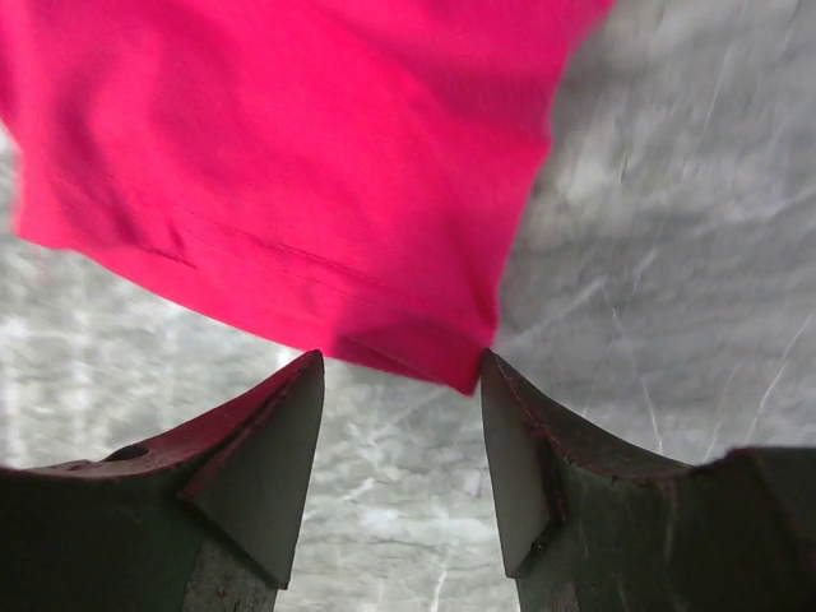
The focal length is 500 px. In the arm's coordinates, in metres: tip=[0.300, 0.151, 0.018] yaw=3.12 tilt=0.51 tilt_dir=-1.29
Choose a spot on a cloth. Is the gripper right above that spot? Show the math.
Cloth: pixel (440, 357)
Spot straight below the gripper: (404, 355)
Gap right in the image ≈ 0.011 m
Gap up in the image ≈ 0.000 m
Image right, in the arm's axes = (cos(yaw), sin(yaw)) = (cos(3.12), sin(3.12)) = (-1.000, 0.022)
Image up, in the arm's axes = (-sin(yaw), cos(yaw)) = (-0.022, -1.000)
Move = gap right × image right + gap up × image up = 0.011 × (-1.000, 0.022) + 0.000 × (-0.022, -1.000) = (-0.011, 0.000) m
Target = tip + move = (0.300, 0.151) + (-0.011, 0.000) = (0.289, 0.151) m
Distance to move = √((-0.011)² + 0.000²) = 0.011 m
Lined up (within 0.02 m)? 0.011 < 0.02, so yes
